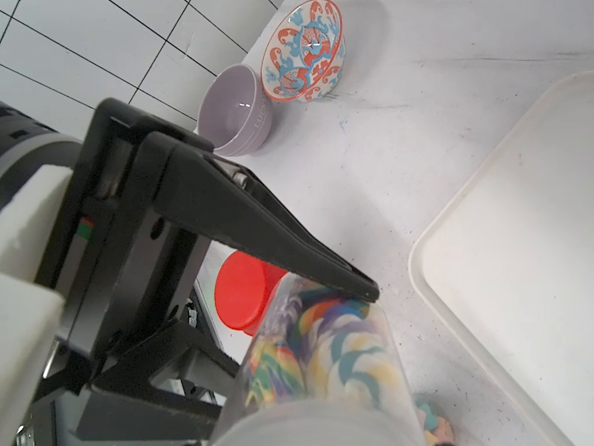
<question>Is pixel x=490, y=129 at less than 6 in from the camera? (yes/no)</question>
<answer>no</answer>
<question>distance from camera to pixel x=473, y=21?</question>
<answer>roughly 15.6 in</answer>
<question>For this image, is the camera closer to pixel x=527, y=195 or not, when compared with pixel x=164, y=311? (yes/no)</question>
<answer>no</answer>
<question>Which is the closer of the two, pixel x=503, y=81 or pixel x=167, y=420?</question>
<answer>pixel x=167, y=420</answer>
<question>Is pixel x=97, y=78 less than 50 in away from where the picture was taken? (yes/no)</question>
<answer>yes</answer>
